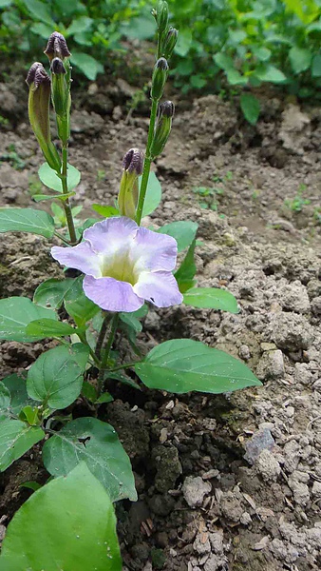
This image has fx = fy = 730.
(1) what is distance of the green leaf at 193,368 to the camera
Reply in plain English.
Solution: Looks like 22.0 cm.
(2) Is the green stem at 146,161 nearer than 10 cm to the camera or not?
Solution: nope
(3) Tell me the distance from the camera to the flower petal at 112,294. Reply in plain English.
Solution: The depth is 19.3 cm.
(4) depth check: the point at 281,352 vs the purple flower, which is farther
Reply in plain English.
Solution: The point at 281,352 is the farther one.
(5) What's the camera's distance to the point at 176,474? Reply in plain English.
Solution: It's 22.9 cm away.
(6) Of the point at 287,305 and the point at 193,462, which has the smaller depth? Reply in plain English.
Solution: The point at 193,462 is closer.
